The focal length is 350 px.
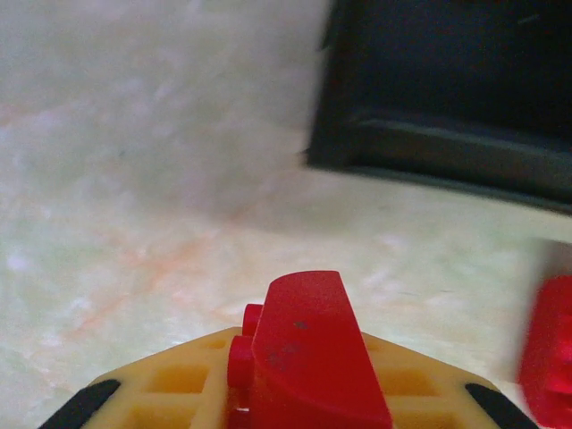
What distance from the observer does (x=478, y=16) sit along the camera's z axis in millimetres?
146

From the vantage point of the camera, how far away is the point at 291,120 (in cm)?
15.0

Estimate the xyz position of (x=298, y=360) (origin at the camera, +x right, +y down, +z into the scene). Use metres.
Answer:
(0.002, 0.025, 0.060)

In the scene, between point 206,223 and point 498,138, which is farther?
point 206,223

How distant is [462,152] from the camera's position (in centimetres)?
11.2

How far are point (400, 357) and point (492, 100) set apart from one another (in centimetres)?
12.7

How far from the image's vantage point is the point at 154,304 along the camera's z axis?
155mm

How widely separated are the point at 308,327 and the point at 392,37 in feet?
0.422

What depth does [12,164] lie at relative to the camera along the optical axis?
0.149 m

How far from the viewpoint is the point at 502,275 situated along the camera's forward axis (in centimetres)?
15.7

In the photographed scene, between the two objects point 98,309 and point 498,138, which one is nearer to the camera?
point 498,138

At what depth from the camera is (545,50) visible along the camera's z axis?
0.483 ft

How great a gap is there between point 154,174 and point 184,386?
0.333 feet

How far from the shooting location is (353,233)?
15.4 centimetres

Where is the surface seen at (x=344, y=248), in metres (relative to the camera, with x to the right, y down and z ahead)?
(0.026, 0.015, 0.155)

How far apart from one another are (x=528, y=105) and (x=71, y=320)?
22.0 cm

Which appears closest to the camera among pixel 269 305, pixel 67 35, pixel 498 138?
pixel 269 305
